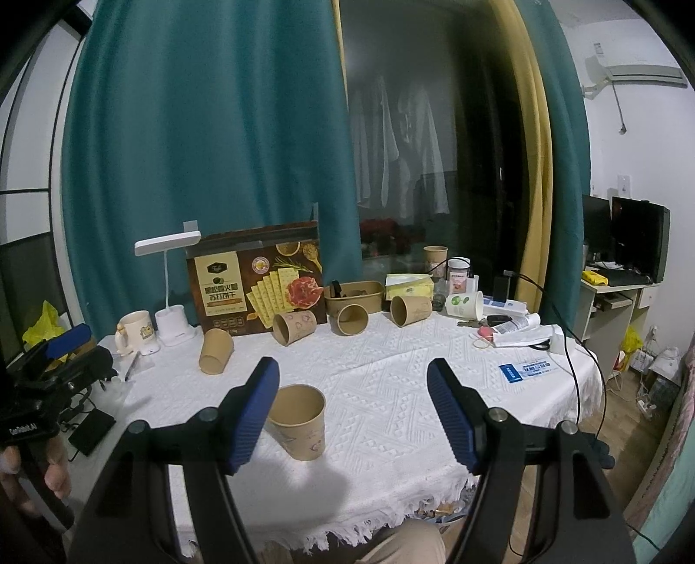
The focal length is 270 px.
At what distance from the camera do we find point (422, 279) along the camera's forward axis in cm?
66.3

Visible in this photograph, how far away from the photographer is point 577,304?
0.813 m

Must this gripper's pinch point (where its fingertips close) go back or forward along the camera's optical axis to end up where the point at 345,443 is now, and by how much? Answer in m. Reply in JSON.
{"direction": "forward", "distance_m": 0.186}

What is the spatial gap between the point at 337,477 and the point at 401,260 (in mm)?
1094

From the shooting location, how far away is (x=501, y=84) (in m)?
0.808

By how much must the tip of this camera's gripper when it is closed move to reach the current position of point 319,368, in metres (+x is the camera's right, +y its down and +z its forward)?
(-0.062, 0.112, 0.362)

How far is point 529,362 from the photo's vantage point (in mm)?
416

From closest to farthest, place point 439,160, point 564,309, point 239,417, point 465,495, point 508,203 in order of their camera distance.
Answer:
point 239,417 → point 465,495 → point 564,309 → point 508,203 → point 439,160

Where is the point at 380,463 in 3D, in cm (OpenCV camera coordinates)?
(3.6, 21.5, 27.9)

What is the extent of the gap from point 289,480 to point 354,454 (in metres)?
0.090

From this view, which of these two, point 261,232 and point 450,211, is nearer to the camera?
point 261,232

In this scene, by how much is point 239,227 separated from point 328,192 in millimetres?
257

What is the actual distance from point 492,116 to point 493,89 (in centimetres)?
15.6

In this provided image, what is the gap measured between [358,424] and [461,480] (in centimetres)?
17.2

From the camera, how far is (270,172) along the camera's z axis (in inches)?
25.70

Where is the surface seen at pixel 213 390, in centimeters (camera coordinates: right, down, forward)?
(-25.2, 18.4, 41.8)

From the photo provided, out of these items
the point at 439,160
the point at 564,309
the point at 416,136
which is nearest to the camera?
the point at 564,309

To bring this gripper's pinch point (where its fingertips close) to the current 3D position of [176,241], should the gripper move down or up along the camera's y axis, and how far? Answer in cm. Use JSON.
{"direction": "up", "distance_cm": 13.8}

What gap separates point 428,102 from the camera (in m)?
1.176

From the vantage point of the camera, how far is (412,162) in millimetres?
1259

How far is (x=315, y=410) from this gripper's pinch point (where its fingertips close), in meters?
0.217

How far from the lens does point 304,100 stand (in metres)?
0.552

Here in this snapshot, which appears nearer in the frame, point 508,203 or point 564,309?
point 564,309

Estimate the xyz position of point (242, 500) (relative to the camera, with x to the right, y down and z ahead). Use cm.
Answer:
(-12.7, 24.6, 21.9)

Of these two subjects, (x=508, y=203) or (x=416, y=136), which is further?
(x=416, y=136)

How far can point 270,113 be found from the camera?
0.583 meters

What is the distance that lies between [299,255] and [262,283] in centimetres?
10.9
